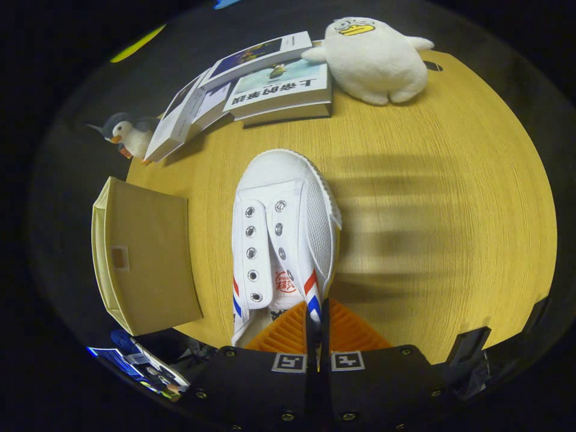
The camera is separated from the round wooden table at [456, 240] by 18 centimetres.
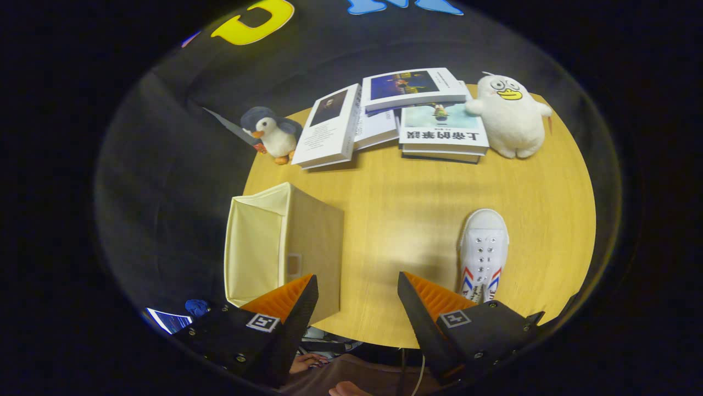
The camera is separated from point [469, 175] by 31 centimetres.
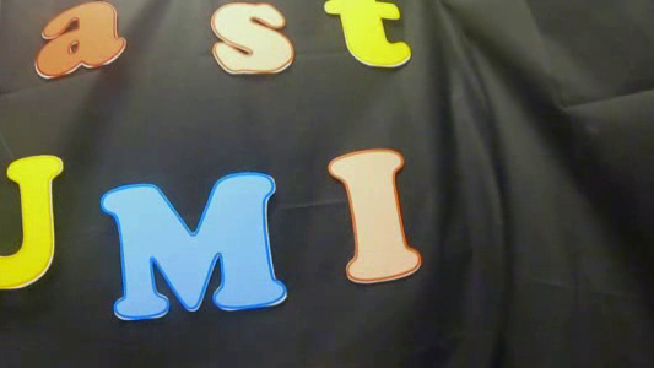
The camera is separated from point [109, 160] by 72 centimetres.
